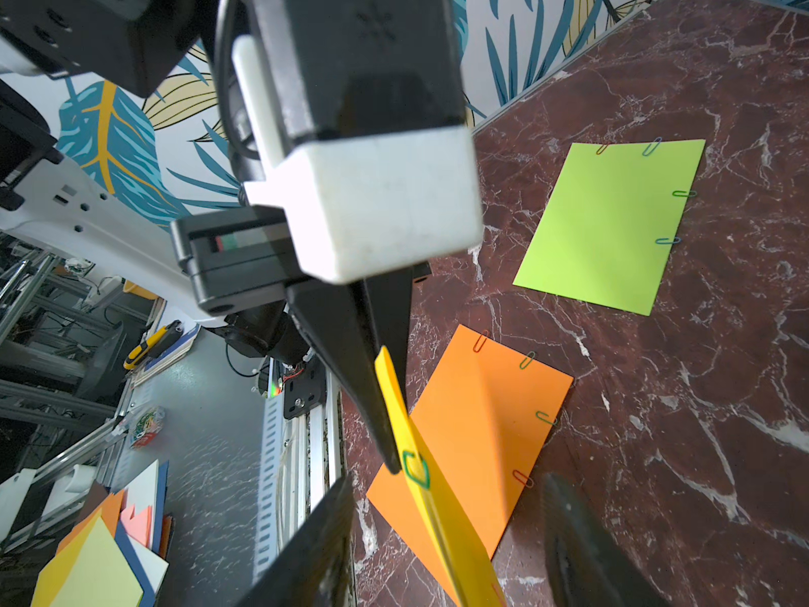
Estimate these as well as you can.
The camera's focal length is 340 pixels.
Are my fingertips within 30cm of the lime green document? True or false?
False
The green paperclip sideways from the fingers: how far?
1.1cm left
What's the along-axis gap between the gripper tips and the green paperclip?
1.6cm
